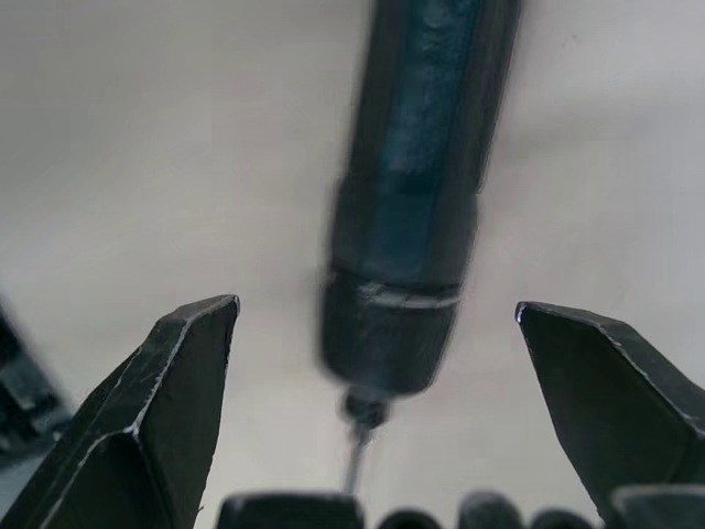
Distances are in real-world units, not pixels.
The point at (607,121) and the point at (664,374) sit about 85 millimeters from each other.
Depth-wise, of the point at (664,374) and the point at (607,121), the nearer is the point at (664,374).
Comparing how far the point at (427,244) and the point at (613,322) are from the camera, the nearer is the point at (613,322).
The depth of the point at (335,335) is 118 millimeters.
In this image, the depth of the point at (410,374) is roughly 115 millimeters.
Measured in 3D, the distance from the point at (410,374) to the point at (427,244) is 36 millimeters.
